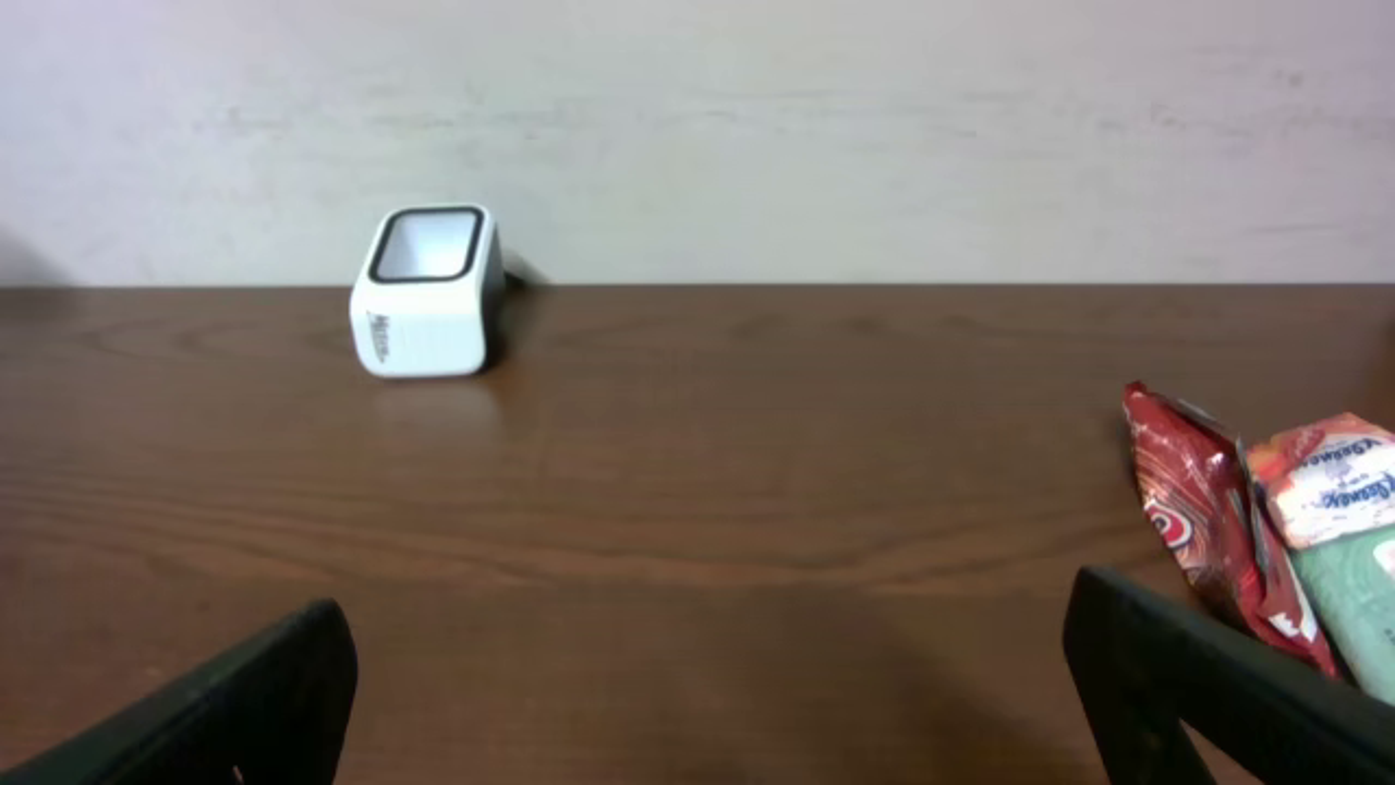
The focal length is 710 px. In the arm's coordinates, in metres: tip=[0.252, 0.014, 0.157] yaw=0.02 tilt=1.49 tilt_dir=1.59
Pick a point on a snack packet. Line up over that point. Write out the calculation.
Snack packet: at (1204, 511)
Spot straight below the gripper: below the image
Gap right in the image: about 0.238 m
Gap up in the image: about 0.195 m
Image right, in the arm's axes = (cos(yaw), sin(yaw)) = (cos(0.02), sin(0.02)) = (1.000, 0.020)
Image up, in the arm's axes = (-sin(yaw), cos(yaw)) = (-0.020, 1.000)
Move = gap right * image right + gap up * image up = 0.238 * (1.000, 0.020) + 0.195 * (-0.020, 1.000) = (0.234, 0.200) m
Goal = tip + move = (0.252, 0.014) + (0.234, 0.200) = (0.486, 0.214) m
Distance to move = sqrt(0.234^2 + 0.200^2) = 0.308 m
Lined up to begin with (within 0.02 m)? 0.308 >= 0.02, so no
